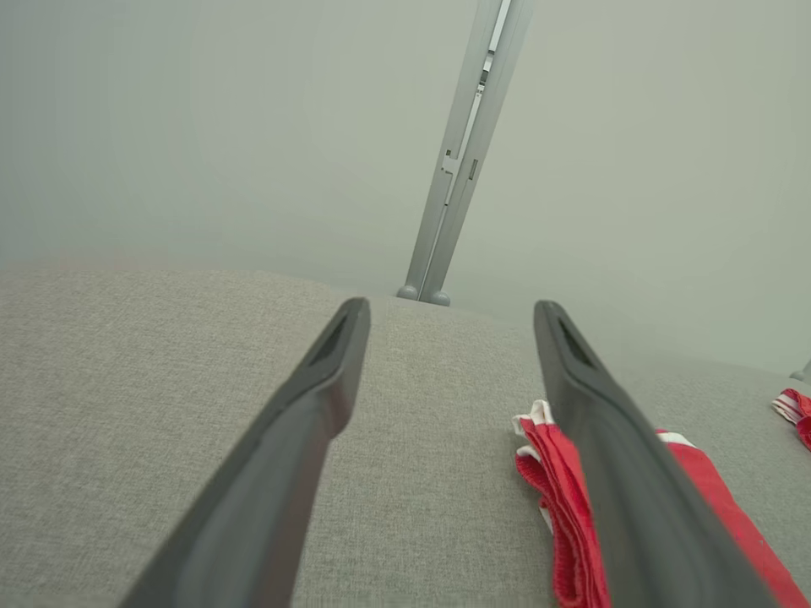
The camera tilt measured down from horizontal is 28 degrees.
